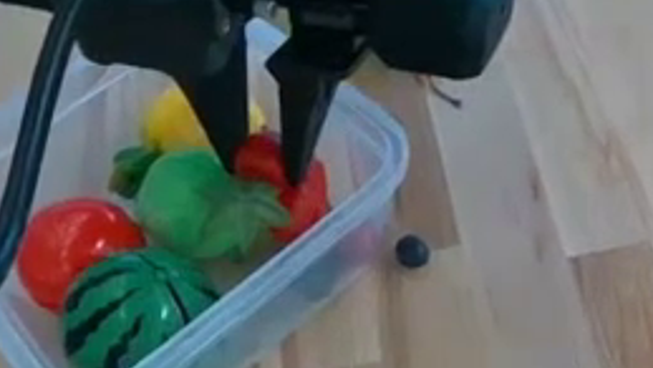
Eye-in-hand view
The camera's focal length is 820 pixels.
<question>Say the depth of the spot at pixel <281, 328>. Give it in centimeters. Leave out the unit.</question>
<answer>35.9</answer>
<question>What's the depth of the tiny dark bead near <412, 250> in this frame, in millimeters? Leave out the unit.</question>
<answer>376</answer>
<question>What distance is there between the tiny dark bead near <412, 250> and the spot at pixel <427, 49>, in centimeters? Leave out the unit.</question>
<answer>10.3</answer>
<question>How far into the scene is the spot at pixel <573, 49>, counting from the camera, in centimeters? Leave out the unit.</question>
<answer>44.6</answer>
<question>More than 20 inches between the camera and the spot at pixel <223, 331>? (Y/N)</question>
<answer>N</answer>
